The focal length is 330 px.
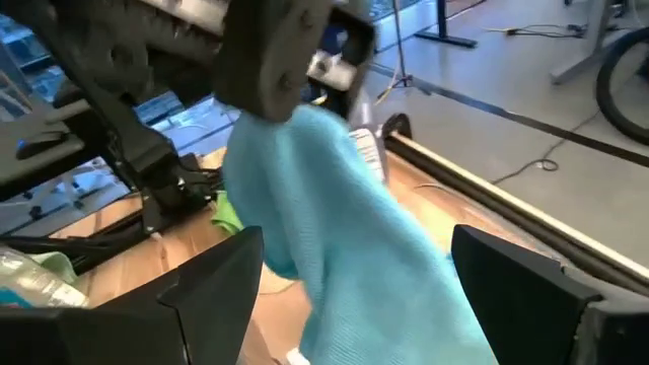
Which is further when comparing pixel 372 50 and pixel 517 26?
pixel 517 26

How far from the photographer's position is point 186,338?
61 mm

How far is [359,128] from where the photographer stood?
0.452 meters

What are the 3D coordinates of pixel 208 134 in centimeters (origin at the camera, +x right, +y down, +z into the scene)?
(-106.6, -41.6, 285.5)

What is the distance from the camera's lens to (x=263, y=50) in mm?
100

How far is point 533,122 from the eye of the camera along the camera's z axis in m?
1.895

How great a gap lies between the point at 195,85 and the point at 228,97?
3.8 cm

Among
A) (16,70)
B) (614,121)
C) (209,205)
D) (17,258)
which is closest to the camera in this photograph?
(17,258)

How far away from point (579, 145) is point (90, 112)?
6.745 ft

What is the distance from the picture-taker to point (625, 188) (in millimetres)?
1400

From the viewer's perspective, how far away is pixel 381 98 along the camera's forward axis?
2.598 m

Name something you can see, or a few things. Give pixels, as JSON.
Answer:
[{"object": "hanging cloth", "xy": [345, 233]}]

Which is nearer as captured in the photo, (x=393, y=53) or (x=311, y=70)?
(x=311, y=70)

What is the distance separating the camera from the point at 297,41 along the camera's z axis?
11.4 centimetres

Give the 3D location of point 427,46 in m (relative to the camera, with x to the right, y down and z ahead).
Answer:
(0.934, -1.317, 3.170)

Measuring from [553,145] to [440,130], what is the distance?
0.616 meters

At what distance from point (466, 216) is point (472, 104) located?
6.594ft

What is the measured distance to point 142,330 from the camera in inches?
1.91
